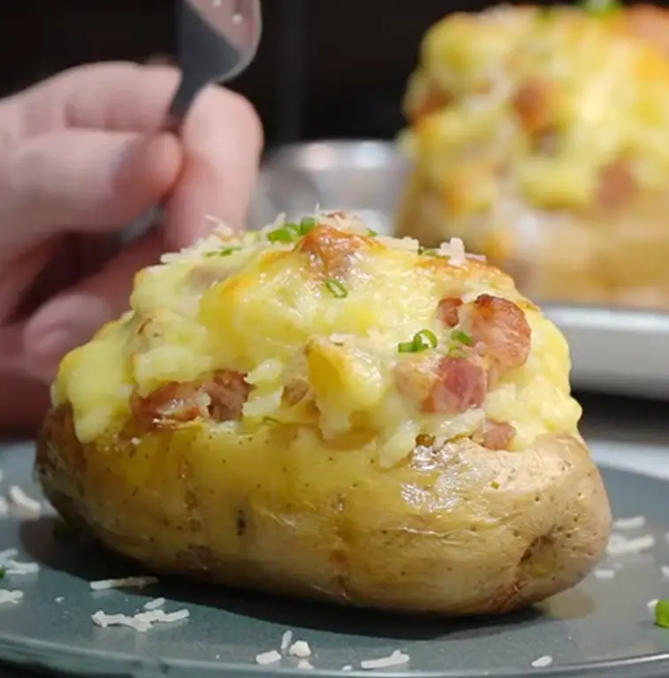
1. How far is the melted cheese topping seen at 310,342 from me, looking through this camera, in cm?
Roughly 43.1cm from the viewpoint.
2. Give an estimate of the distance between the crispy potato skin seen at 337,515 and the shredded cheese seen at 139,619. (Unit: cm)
They're about 4.3cm apart.
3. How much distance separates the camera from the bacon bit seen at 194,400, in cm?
44.7cm from the camera.
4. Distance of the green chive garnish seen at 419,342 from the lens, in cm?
Somewhere near 43.4cm.
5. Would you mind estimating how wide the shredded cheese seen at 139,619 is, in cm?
roughly 0.4cm
